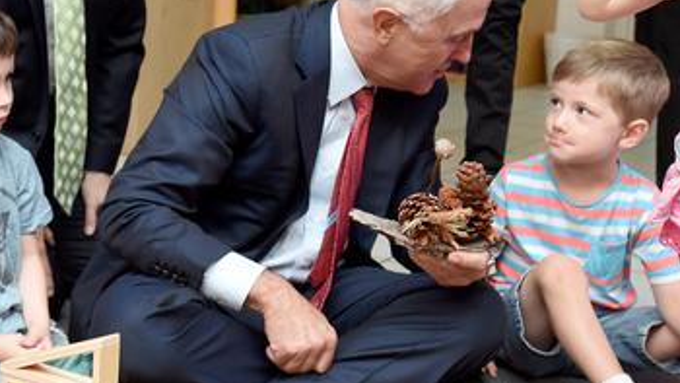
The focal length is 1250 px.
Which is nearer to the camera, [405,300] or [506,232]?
[405,300]

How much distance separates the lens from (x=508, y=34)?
9.80 feet

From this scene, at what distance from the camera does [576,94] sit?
205 cm

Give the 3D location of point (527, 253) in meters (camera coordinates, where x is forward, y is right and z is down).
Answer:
(2.08, 0.30, 0.10)

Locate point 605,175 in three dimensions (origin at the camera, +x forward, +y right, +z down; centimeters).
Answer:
(206, 43, -3)

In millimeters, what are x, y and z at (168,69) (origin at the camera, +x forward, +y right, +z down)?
(3636, -506, -360)

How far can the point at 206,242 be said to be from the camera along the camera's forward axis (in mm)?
1619

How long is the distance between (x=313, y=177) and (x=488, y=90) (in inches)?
52.0

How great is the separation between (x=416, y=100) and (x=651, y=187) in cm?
47

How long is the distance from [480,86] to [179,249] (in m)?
1.53

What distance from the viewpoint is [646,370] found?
2.17 m

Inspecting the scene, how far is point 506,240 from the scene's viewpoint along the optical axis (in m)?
2.07

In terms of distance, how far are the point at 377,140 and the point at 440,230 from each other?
22cm

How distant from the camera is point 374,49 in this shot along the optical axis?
1.65m

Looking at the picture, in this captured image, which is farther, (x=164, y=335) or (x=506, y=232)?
(x=506, y=232)

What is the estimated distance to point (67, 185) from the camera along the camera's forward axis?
220 cm

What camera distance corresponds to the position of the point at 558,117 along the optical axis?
2.04 m

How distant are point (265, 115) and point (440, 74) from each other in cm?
25

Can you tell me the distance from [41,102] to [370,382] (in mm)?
827

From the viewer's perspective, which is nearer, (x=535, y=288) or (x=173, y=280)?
(x=173, y=280)

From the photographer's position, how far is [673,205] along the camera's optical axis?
1.65 m
